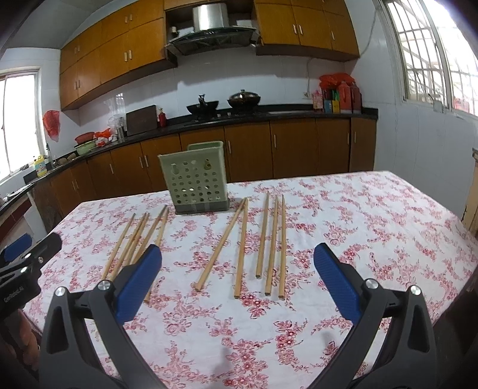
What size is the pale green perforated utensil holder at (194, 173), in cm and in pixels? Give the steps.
True size ≈ 15.4 cm
Edge pixels: (189, 144), (196, 213)
Size in the image = sqrt((196 - 189)^2 + (213 - 144)^2) = 69 px
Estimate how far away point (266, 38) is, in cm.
120.3
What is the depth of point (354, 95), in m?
1.424
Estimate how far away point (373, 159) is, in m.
1.523
